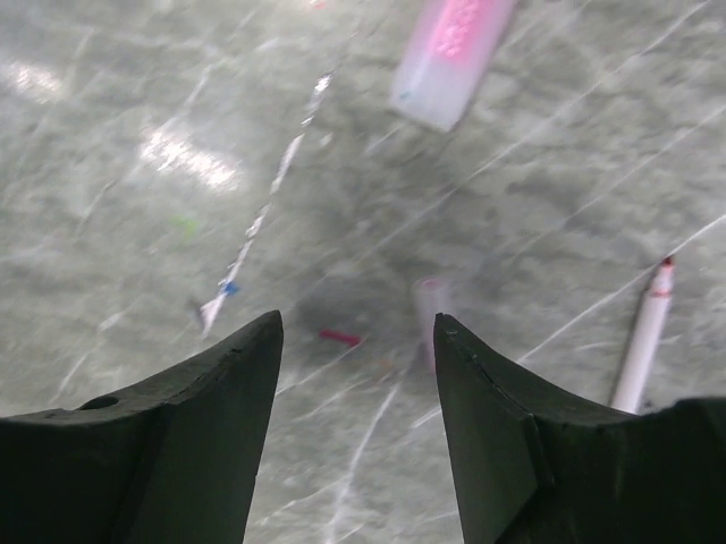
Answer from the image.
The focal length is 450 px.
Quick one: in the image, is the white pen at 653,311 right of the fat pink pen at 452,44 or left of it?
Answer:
right
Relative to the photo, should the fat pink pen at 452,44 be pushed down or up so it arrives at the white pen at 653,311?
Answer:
down
